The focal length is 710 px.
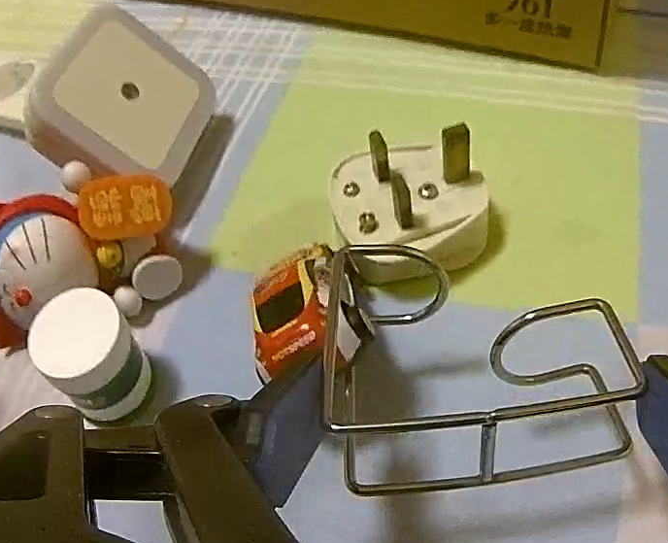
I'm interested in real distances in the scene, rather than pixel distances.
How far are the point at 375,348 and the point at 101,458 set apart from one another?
0.456 ft

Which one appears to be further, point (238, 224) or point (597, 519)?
point (238, 224)

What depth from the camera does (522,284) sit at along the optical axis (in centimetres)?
22.8

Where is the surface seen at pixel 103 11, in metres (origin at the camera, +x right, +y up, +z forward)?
(-0.093, 0.096, 0.259)

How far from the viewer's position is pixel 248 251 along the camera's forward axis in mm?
254

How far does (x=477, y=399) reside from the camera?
0.677 feet

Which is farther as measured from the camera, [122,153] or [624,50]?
[624,50]

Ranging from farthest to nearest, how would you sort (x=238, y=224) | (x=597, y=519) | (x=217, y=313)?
(x=238, y=224), (x=217, y=313), (x=597, y=519)

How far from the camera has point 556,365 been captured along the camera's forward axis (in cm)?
20.8

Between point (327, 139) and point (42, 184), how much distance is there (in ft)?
0.41

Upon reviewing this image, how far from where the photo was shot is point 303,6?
0.32 meters

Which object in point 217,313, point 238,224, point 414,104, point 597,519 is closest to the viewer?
point 597,519

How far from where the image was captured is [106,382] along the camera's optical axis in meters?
0.20

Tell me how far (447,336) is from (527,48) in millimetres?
138

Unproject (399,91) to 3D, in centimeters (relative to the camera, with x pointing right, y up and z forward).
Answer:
(2.6, 7.3, 29.1)

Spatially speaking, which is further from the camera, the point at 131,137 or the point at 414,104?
the point at 414,104

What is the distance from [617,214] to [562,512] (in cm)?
10.9

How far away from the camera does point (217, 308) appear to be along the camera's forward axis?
24.1cm

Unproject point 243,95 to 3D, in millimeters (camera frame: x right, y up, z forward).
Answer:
(-40, 74, 305)

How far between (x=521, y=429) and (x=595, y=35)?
164mm

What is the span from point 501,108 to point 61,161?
0.17 metres

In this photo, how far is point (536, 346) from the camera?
21.3 centimetres

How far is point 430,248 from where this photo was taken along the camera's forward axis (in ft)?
0.72
